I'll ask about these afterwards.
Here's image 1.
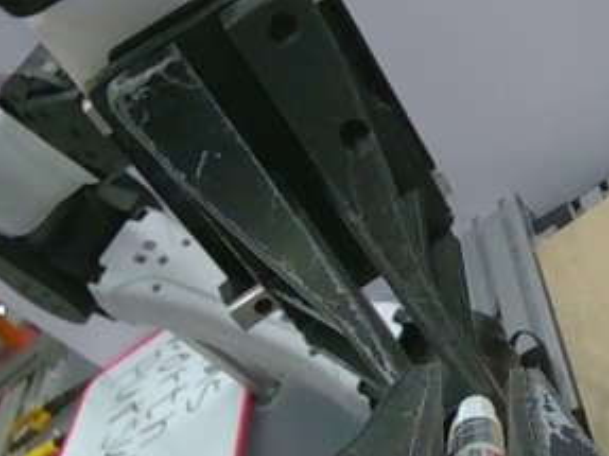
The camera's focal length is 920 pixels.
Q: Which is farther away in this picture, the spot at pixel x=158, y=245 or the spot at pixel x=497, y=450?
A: the spot at pixel x=158, y=245
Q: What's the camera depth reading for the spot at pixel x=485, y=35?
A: about 73.0 cm
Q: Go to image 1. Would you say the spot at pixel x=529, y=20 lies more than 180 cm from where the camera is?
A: nope
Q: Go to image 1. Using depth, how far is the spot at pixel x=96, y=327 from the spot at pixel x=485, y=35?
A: about 65.0 cm
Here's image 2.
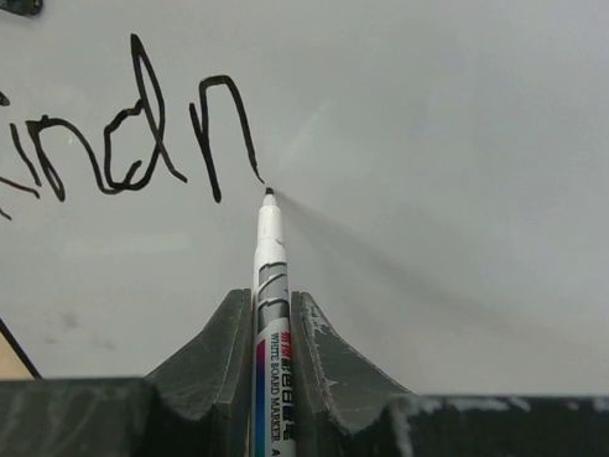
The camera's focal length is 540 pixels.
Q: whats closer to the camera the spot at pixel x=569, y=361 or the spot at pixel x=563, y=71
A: the spot at pixel x=563, y=71
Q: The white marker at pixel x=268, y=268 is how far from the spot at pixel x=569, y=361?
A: about 14.2 cm
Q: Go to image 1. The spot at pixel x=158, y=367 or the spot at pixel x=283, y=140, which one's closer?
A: the spot at pixel x=283, y=140
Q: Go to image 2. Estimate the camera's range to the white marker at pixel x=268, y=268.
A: about 15.0 cm
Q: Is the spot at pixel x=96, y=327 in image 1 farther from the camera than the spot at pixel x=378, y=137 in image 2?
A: yep
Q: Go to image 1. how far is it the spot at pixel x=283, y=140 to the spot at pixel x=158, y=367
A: about 90.4 cm
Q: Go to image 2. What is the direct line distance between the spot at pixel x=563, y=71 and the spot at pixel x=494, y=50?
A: about 2.1 cm
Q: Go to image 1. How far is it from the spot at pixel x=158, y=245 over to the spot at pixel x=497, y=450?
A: about 47.8 cm
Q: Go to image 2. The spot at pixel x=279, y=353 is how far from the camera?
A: about 11.8 cm
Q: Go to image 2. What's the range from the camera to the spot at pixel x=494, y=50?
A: about 15.7 cm
